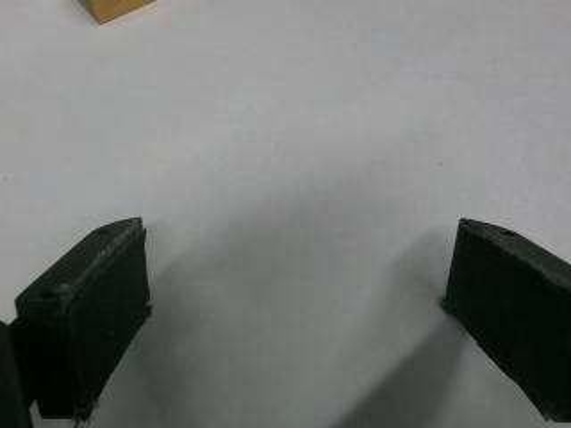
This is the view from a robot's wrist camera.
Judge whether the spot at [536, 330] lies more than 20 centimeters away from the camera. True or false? False
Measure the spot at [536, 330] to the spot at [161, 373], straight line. 10.2 centimeters
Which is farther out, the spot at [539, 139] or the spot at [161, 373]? The spot at [539, 139]
